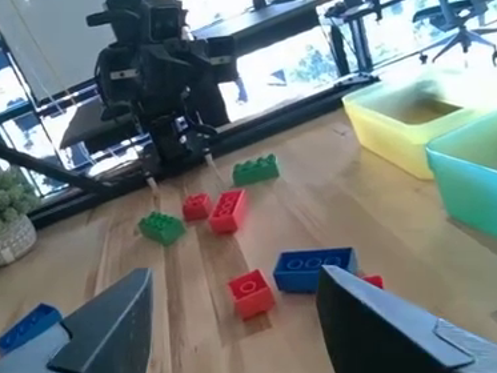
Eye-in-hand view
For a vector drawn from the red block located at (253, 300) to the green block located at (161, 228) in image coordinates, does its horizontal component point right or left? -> left
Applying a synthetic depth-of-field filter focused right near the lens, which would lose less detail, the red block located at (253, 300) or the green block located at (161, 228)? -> the red block
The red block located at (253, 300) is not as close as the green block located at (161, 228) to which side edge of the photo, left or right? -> left
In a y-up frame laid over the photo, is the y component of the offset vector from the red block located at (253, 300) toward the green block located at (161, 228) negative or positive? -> positive
